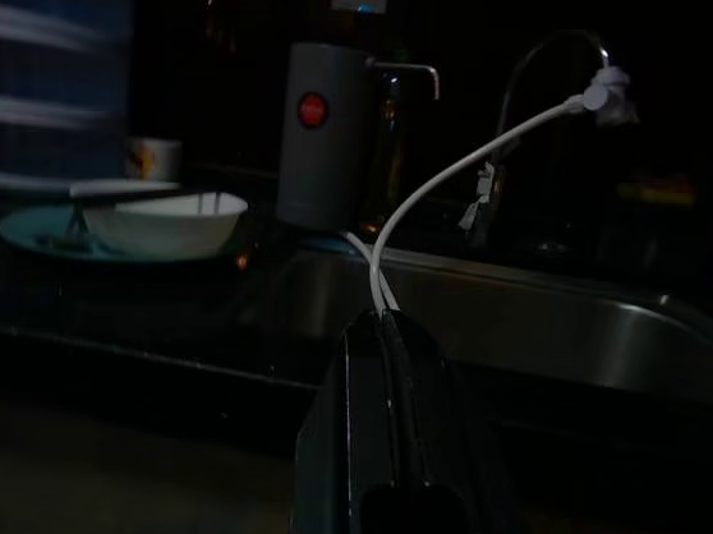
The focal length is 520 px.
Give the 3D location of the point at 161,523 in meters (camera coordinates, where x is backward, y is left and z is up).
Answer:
(-0.343, 0.130, -0.171)

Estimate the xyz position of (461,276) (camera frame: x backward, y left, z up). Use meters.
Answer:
(-0.716, -0.144, -0.012)

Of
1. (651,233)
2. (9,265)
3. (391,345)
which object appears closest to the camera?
(391,345)

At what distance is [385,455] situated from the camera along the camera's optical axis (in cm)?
7.0

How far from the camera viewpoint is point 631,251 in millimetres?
747

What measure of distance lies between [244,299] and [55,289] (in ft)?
0.45

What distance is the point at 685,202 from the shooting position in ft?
2.34

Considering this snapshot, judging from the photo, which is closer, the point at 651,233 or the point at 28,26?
the point at 28,26

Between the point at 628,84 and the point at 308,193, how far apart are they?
0.40 meters

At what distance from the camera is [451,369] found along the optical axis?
0.09 m

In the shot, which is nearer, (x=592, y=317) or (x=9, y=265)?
(x=9, y=265)

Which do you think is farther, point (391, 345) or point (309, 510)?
point (391, 345)

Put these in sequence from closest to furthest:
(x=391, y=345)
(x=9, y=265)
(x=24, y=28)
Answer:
(x=391, y=345) < (x=9, y=265) < (x=24, y=28)

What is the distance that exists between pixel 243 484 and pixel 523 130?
0.50 m

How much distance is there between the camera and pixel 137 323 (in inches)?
12.83

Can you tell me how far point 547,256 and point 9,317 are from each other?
666 mm

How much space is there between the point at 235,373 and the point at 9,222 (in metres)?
0.30

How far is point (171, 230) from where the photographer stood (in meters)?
0.41

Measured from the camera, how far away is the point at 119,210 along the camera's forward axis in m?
0.40

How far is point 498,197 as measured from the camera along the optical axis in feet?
2.35

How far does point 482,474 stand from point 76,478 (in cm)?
35.7

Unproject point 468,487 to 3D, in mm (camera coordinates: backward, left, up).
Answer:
(-68, -14, -28)

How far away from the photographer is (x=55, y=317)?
12.40 inches
